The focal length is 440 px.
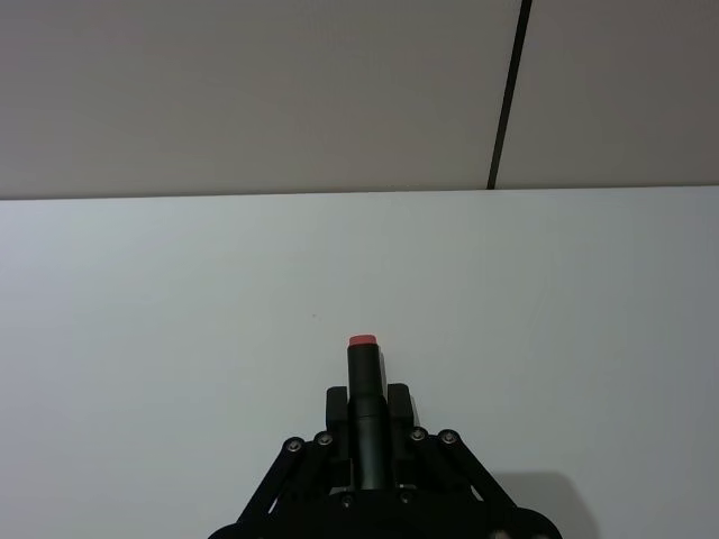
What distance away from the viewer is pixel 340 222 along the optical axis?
0.817ft

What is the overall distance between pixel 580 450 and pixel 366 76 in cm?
18.9

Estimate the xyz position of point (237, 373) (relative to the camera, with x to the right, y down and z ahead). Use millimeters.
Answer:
(-55, 48, 204)

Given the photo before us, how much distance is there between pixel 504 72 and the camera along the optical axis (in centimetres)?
20.6

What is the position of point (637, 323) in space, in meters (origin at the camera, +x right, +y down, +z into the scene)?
(0.129, 0.025, 0.201)

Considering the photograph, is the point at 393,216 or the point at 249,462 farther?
the point at 393,216

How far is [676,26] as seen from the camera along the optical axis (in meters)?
0.18

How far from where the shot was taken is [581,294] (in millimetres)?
211

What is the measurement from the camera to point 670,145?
0.23m

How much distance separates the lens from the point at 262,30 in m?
0.20

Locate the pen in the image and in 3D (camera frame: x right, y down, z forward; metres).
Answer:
(365, 387), at (0.004, 0.043, 0.160)

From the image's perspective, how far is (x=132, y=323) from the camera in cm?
22.4

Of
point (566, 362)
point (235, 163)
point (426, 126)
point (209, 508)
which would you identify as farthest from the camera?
point (235, 163)

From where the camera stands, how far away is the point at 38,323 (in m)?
0.23

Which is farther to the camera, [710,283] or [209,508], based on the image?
[710,283]

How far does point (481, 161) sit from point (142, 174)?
0.666 ft

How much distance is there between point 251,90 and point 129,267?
118 millimetres

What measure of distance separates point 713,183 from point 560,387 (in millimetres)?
157
